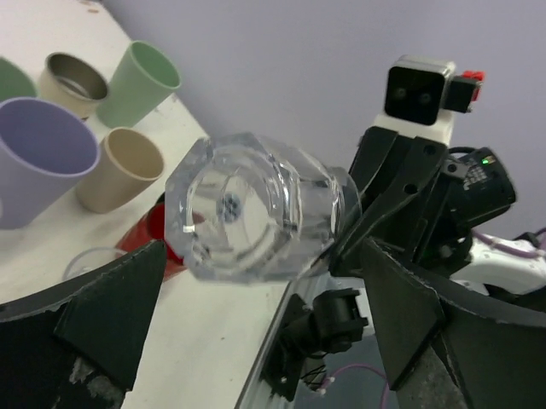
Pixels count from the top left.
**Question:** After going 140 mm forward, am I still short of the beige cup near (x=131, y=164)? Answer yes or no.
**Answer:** Yes

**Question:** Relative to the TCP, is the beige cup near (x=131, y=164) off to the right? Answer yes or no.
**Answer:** No

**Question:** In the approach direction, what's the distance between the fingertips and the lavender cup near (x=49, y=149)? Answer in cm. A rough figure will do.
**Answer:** Approximately 19 cm

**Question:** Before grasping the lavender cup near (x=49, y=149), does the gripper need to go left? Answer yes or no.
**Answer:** Yes

